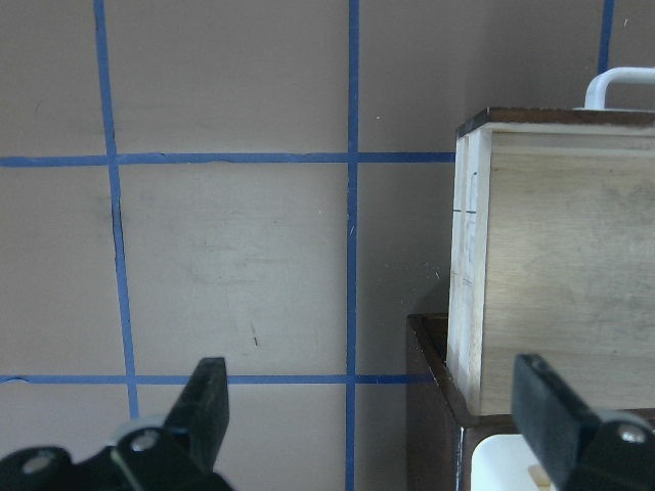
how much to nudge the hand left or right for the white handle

Right by 181 millimetres.

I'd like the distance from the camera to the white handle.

323 millimetres.

